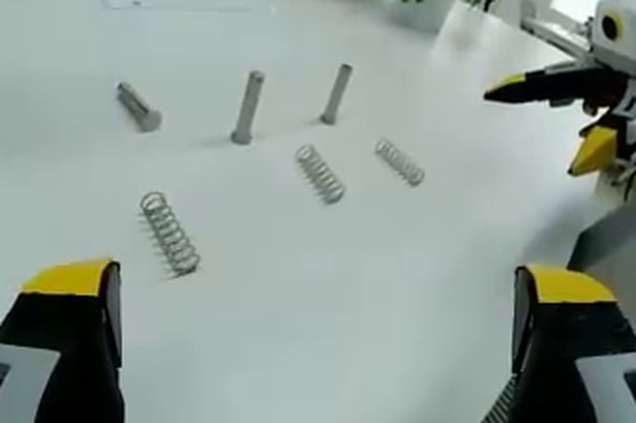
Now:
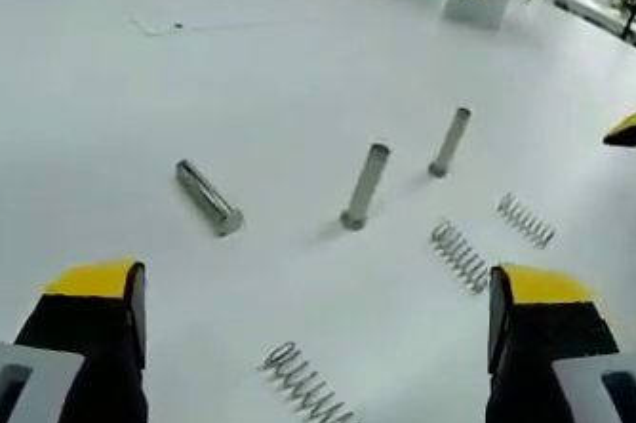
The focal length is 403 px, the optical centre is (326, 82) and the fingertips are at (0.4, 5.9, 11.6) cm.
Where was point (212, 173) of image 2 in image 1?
[144, 95]
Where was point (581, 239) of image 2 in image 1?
[453, 185]
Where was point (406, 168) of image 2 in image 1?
[300, 115]
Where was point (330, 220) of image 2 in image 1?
[224, 135]
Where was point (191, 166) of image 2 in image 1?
[127, 87]
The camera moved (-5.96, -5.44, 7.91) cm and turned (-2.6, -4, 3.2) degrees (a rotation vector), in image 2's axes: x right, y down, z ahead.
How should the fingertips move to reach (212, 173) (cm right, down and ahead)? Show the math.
Match in image 1: (144, 95)
Lens distortion: large, but it has little effect on this depth
Corrected for the turn = (144, 95) rotated by (2.6, 4, -3.2) degrees = (178, 86)
Parallax in y = 86 - 173 = -87 px
Pixels from centre = 86 - 82 = 4 px
Depth = (focal length · move down - pixels from centre · move ahead) / parallax = (403 · (-5.44) - 4 · 7.91) / (-87) = (-2192.32 - 31.64) / (-87) = -2223.96 / (-87) = 25.6 cm
Right of the camera ≈ -7.6 cm
Down from the camera ≈ 6.1 cm
From the fingertips = (right, down, depth) - fingertips = (-7.6, 6.1, 25.6) - (0.4, 5.9, 11.6) = (-8.0, 0.2, 14.0) cm
Would closing now pinch that exact spot? no
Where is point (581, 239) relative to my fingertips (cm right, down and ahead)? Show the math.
Match in image 1: (453, 185)
Lens distortion: too large to triangulate
Depth ≈ 26.1 cm
Right of the camera ≈ 20.7 cm
Down from the camera ≈ 12.7 cm
From the fingertips = (right, down, depth) - fingertips = (20.7, 12.7, 26.1) - (0.4, 5.9, 11.6) = (20.3, 6.8, 14.5) cm
Would closing now pinch that exact spot? no
